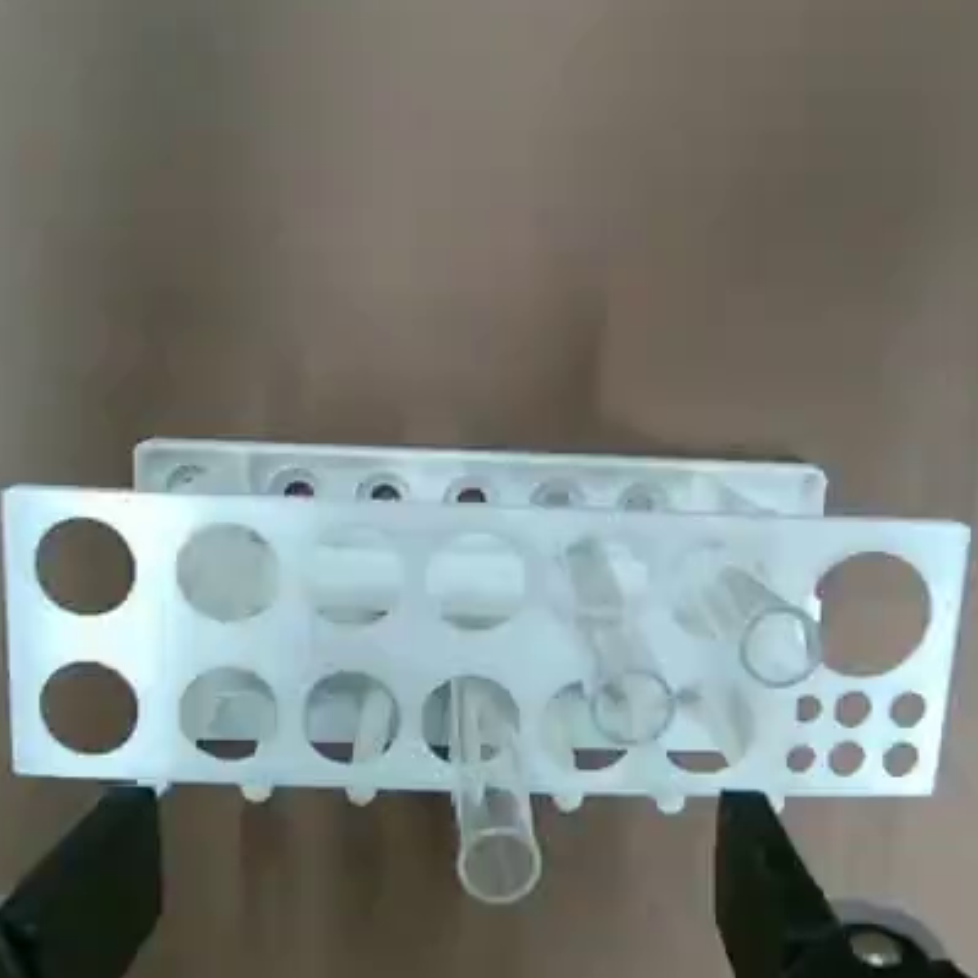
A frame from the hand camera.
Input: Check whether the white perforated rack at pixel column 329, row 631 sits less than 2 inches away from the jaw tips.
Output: no
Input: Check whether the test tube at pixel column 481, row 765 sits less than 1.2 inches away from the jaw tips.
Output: no
